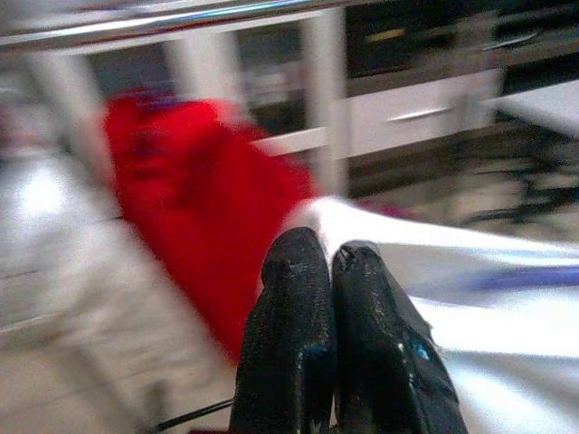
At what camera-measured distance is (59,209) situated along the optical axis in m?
0.33

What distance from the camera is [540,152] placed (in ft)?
2.29

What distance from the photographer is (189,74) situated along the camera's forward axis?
0.91 meters

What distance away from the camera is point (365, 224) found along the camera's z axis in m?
0.10

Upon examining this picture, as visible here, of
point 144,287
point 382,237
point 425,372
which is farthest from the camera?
point 144,287

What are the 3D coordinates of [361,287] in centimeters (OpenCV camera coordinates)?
(1.2, 1.3, 6.8)

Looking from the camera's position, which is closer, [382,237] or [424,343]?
[424,343]

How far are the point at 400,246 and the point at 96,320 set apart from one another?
0.40 metres

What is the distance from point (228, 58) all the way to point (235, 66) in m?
0.03

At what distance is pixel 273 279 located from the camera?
0.239 feet

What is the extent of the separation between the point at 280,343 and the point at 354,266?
0.91 inches

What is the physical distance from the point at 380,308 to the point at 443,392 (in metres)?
0.02

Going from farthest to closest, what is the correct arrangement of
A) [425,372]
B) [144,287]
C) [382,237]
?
[144,287] > [382,237] > [425,372]

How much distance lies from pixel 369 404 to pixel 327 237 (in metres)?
0.04

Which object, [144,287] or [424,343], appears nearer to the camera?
[424,343]

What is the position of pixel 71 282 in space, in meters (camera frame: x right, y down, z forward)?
(-0.218, 0.064, 0.353)

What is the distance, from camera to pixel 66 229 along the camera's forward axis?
33.4 cm

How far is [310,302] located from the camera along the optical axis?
65 millimetres

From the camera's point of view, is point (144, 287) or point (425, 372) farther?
point (144, 287)

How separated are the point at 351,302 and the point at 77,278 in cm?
36.7

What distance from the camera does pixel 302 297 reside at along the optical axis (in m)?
0.07

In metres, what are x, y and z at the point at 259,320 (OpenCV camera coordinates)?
(-0.007, 0.019, 0.067)

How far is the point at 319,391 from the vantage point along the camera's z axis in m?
0.06
